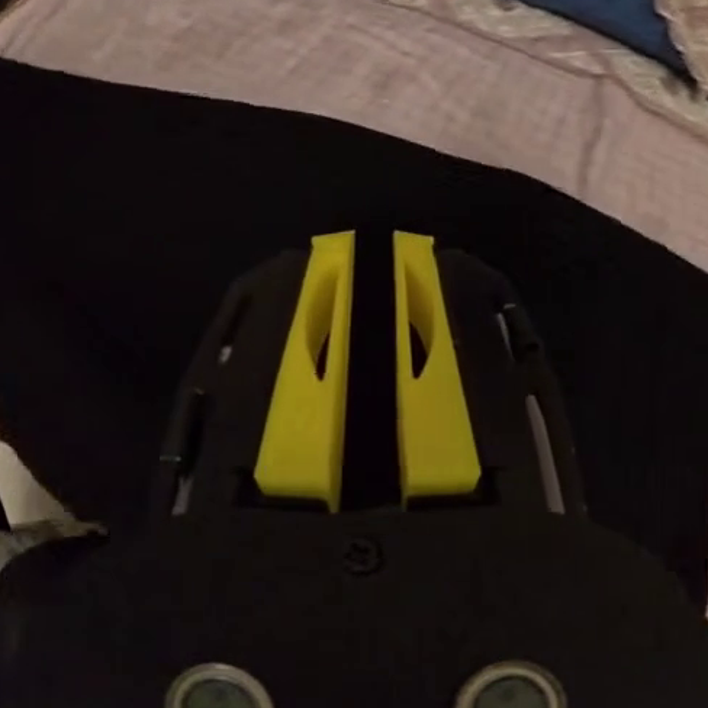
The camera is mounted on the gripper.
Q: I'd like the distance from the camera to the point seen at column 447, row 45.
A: Around 40.5 centimeters.
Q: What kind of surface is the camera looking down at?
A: It is looking down at soft fabric, part of it black and part of it pale pink.
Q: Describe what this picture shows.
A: A black gripper with two yellow fingers is held over dark cloth, with pale pinkish fabric and a bit of something blue near the top.
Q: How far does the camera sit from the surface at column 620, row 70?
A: Approximately 38.0 centimeters.
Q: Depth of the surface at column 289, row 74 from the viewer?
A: It's about 41.2 centimeters away.
